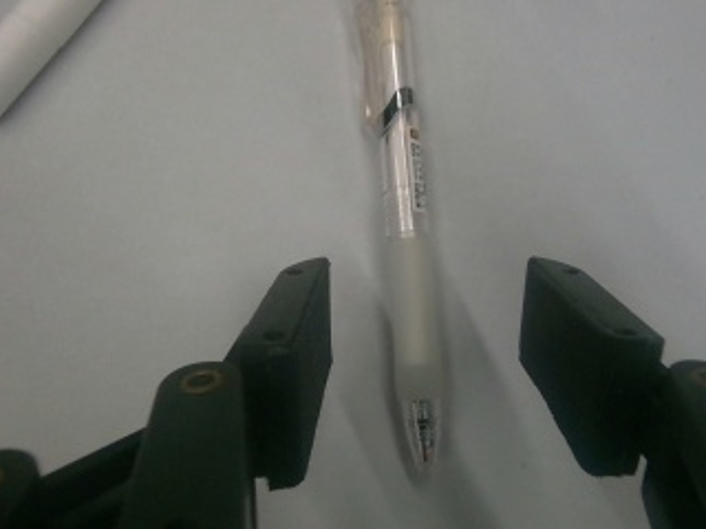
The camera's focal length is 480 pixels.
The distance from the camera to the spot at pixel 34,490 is 0.06 meters.
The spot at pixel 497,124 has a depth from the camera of 0.13 meters.
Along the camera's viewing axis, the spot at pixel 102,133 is 0.14 meters out.
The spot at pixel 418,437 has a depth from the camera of 0.11 meters.
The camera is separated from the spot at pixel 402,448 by 0.11 meters.
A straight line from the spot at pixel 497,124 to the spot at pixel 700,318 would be 0.07 meters long.
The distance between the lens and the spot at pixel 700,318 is 0.12 meters.
